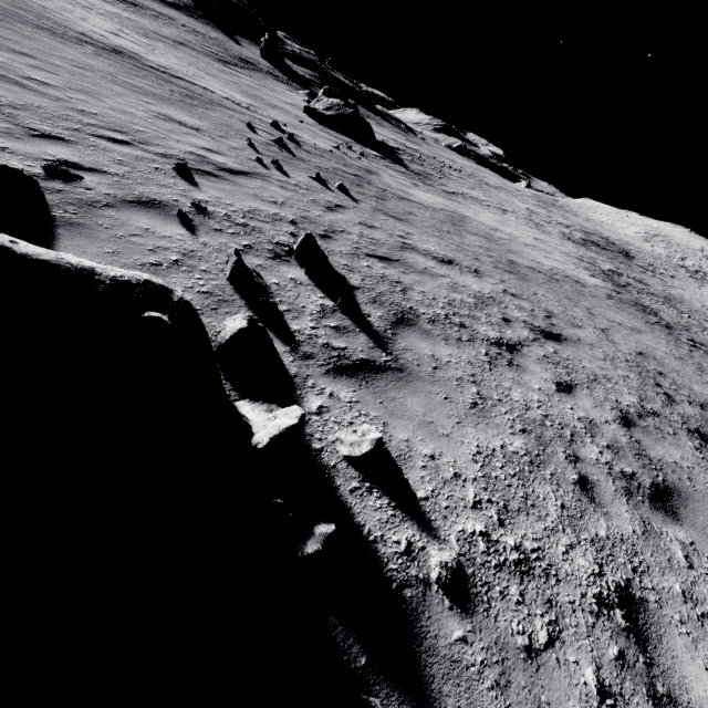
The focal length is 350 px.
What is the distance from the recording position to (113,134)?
6719 millimetres

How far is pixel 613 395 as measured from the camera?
6527 mm

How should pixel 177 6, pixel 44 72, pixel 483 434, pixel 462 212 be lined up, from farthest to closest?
pixel 177 6 > pixel 462 212 > pixel 44 72 > pixel 483 434

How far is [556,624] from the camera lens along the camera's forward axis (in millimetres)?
2510

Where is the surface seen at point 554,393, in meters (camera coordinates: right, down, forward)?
(3.17, 0.62, 5.59)

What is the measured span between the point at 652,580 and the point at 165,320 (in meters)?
4.54

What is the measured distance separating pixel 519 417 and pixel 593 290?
13.3 meters

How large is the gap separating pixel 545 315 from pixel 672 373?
3.93m

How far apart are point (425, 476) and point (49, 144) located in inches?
277

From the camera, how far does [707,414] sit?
787 centimetres

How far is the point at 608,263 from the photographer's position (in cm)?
2541

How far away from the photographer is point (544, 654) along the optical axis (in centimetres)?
231

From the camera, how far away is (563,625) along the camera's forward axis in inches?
99.3

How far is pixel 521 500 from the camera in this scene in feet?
11.1

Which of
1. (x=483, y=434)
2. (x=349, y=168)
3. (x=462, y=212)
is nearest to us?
(x=483, y=434)

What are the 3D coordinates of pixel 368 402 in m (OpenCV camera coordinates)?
(0.15, 0.49, 3.64)

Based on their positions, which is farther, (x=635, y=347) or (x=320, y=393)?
(x=635, y=347)

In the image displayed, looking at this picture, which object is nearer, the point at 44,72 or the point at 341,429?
the point at 341,429

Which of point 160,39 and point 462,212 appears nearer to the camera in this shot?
point 462,212

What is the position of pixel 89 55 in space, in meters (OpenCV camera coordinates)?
(-8.46, -9.51, 11.30)

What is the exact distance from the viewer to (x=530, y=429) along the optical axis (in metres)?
4.46

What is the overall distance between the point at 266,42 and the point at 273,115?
146 feet

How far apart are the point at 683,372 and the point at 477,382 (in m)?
9.16
